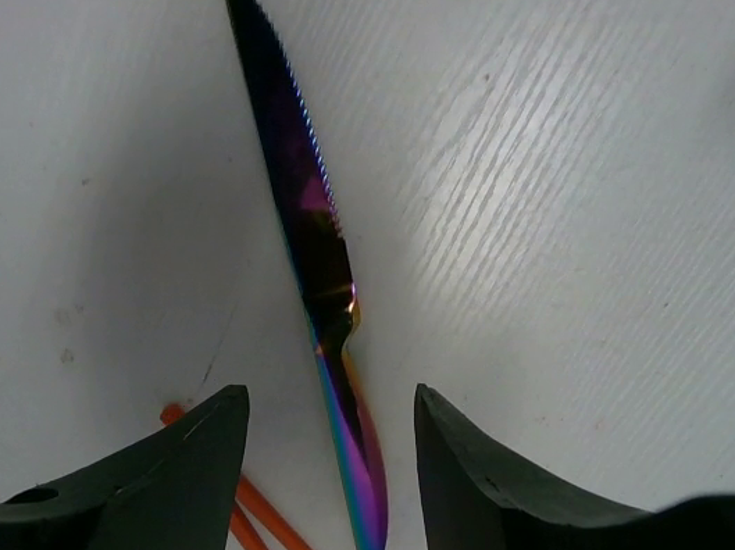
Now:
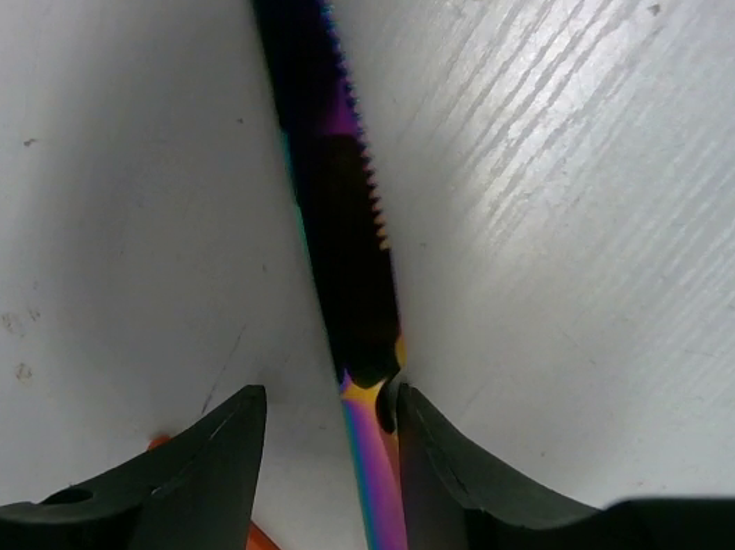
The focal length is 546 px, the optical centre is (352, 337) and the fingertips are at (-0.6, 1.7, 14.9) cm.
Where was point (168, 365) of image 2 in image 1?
[179, 343]
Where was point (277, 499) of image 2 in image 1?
[263, 450]
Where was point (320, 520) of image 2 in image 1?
[301, 466]
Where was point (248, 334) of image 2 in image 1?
[240, 314]
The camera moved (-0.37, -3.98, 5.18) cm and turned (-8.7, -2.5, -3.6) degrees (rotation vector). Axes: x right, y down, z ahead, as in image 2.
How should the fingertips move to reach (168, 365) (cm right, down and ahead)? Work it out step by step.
Match in image 1: (179, 343)
Lens distortion: small
Without the rotation = (179, 343) rotated by (8.7, 2.5, 3.6) degrees = (206, 250)
Parallax in y = 250 - 365 = -115 px
Pixels from centre = 250 - 337 = -87 px
Depth = (focal length · move down - pixels from centre · move ahead) / parallax = (546 · (-3.98) - (-87) · 5.18) / (-115) = (-2173.08 - (-450.66)) / (-115) = -1722.42 / (-115) = 15.0 cm
Right of the camera = (x - centre x) · depth / focal length = (168 - 352) · 15.0 / 546 = -5.1 cm
Down from the camera = (y - centre y) · depth / focal length = (365 - 337) · 15.0 / 546 = 0.8 cm
Offset = (right, down, depth) - fingertips = (-5.1, 0.8, 15.0) - (-0.6, 1.7, 14.9) = (-4.5, -0.9, 0.1) cm
Between the fingers? maybe
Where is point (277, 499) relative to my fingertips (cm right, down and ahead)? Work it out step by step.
Match in image 1: (263, 450)
Lens distortion: small
Without the rotation = (263, 450) rotated by (8.7, 2.5, 3.6) degrees = (285, 360)
Parallax in y = 360 - 499 = -139 px
Pixels from centre = 360 - 337 = 23 px
Depth = (focal length · move down - pixels from centre · move ahead) / parallax = (546 · (-3.98) - 23 · 5.18) / (-139) = (-2173.08 - 119.14) / (-139) = -2292.22 / (-139) = 16.5 cm
Right of the camera = (x - centre x) · depth / focal length = (277 - 352) · 16.5 / 546 = -2.3 cm
Down from the camera = (y - centre y) · depth / focal length = (499 - 337) · 16.5 / 546 = 4.9 cm
Offset = (right, down, depth) - fingertips = (-2.3, 4.9, 16.5) - (-0.6, 1.7, 14.9) = (-1.7, 3.2, 1.6) cm
Between the fingers? no
